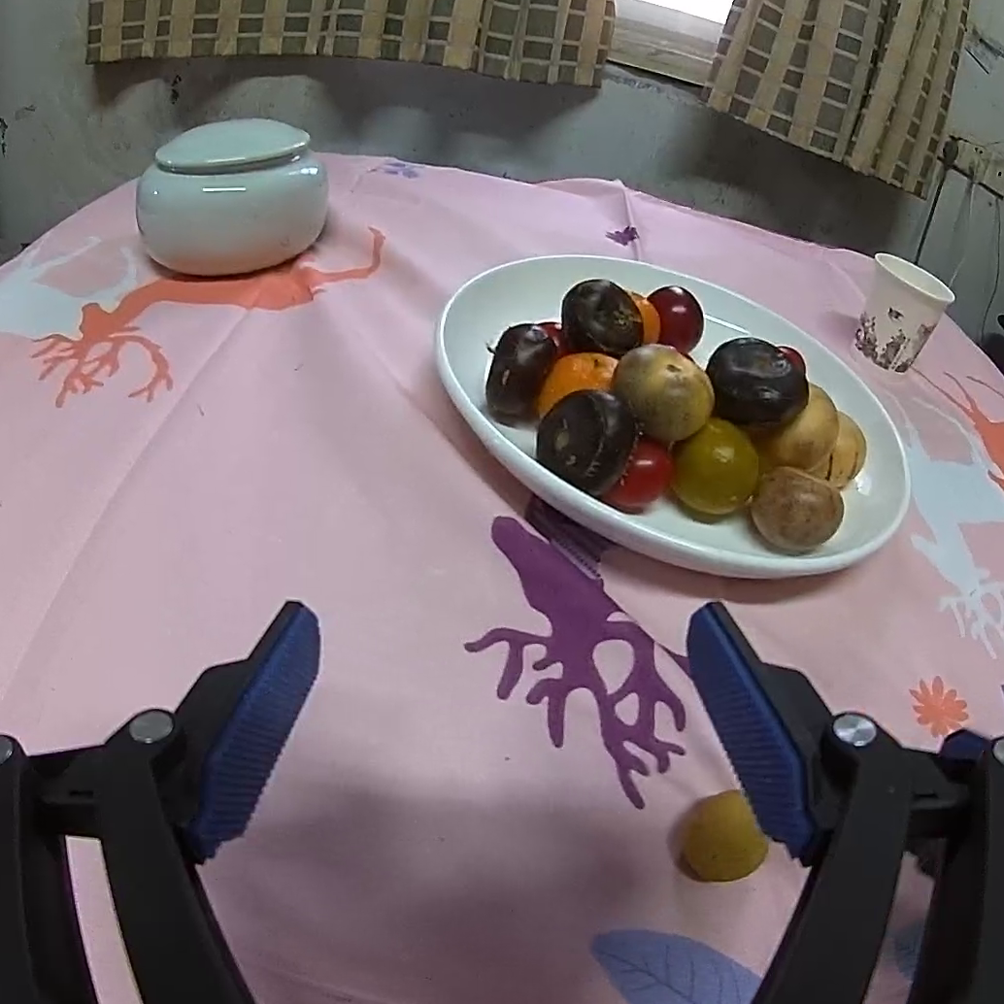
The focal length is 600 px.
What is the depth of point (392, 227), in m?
0.41
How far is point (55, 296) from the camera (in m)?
0.29
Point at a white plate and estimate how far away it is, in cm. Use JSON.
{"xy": [519, 291], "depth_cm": 33.7}
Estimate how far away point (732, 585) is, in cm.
22.2
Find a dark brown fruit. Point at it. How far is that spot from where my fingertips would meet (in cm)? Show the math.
Where the fingertips would meet: at (499, 605), depth ≈ 13.1 cm
Dark brown fruit: at (585, 445), depth ≈ 21.2 cm
Ahead = object depth - fingertip depth = 21.2 - 13.1 = 8.1 cm
Right of the fingertips ≈ 3.0 cm
Down from the fingertips ≈ -3.7 cm
Total distance = sqrt(ahead^2 + right^2 + down^2) = sqrt(8.1^2 + 3.0^2 + (-3.7)^2) = 9.4 cm
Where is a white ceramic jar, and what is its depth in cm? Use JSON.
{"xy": [228, 199], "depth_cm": 31.2}
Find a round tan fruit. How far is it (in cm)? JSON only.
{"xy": [794, 511], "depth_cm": 21.6}
